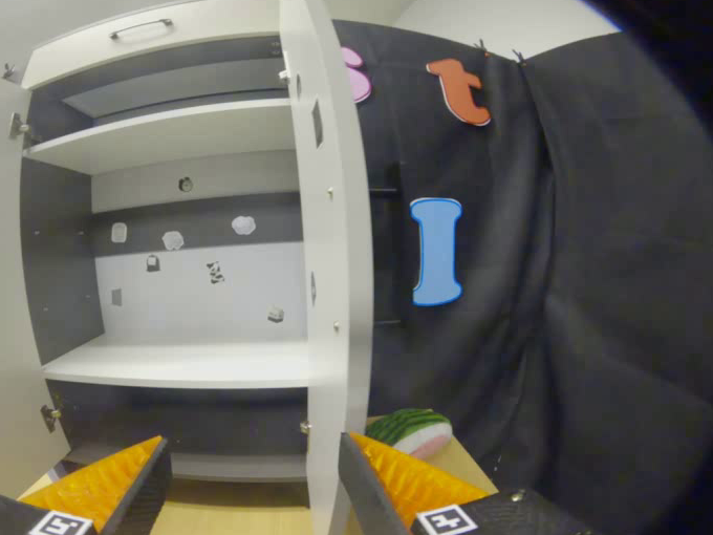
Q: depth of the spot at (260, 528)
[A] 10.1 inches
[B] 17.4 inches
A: B
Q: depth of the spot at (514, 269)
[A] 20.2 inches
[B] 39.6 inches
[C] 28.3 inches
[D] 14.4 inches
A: B
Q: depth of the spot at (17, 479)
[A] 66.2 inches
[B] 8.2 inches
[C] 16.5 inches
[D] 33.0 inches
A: B
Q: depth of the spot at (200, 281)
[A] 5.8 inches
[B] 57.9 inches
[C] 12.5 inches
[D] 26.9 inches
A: D
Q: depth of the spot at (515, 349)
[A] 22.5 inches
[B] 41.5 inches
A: B
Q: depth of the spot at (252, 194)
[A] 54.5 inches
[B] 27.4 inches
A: B
